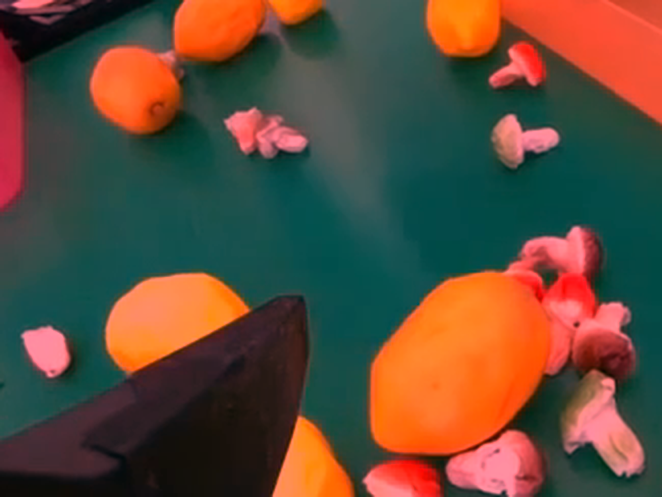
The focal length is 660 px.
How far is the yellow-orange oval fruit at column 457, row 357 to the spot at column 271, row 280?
About 15.7 cm.
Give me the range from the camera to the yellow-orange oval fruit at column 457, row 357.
About 23.4 cm.
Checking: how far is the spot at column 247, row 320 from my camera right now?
About 10.0 cm.
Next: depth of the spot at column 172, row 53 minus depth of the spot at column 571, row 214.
About 26.1 cm.
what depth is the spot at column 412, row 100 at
About 43.2 cm.
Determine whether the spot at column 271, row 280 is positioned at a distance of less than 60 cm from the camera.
Yes.
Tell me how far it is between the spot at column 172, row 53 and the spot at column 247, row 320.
About 52.5 cm.
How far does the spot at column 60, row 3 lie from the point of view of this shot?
About 74.6 cm.
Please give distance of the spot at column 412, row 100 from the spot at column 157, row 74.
About 18.5 cm.
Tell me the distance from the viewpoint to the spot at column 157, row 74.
About 49.3 cm.
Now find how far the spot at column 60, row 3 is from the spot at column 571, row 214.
About 63.2 cm.
